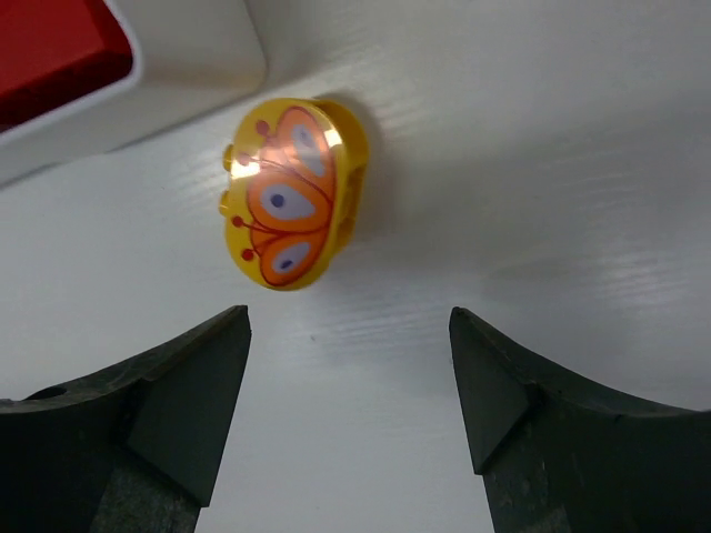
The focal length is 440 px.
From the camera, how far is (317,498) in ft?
0.73

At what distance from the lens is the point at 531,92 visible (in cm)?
14.2

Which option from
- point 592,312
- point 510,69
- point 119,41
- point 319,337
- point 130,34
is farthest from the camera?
point 319,337

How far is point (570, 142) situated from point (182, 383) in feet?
0.45

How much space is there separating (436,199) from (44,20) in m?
0.12

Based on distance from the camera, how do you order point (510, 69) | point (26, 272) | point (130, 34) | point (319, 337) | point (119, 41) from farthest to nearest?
point (26, 272) → point (319, 337) → point (510, 69) → point (119, 41) → point (130, 34)

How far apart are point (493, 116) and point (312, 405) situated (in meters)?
0.15

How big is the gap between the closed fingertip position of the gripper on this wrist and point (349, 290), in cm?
3.2

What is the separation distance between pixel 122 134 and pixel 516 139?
5.40 inches

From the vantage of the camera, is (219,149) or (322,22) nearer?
(322,22)

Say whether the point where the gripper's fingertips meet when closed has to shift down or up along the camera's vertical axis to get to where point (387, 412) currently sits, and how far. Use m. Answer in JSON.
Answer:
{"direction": "down", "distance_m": 0.048}

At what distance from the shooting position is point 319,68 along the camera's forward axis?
0.502 ft

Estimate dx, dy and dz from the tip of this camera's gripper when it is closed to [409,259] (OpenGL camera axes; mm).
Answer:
(23, 21, -21)

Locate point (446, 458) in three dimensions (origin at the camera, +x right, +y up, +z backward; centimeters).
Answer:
(3.7, -8.9, -19.8)

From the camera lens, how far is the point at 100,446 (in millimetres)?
68

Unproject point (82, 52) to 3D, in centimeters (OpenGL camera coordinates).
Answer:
(-7.1, 5.3, -10.9)

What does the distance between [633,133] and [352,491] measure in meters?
0.20

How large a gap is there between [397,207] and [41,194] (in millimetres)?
163

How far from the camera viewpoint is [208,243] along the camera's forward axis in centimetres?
18.6

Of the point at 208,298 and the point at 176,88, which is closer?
the point at 176,88

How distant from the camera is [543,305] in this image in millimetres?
165

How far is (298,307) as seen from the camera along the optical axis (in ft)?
0.61

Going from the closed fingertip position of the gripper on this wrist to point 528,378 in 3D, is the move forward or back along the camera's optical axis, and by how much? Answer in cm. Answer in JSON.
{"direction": "back", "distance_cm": 6.2}

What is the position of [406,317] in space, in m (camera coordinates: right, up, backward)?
(0.017, -0.022, -0.178)

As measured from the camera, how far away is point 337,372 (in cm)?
19.5

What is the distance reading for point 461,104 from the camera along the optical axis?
0.15 meters
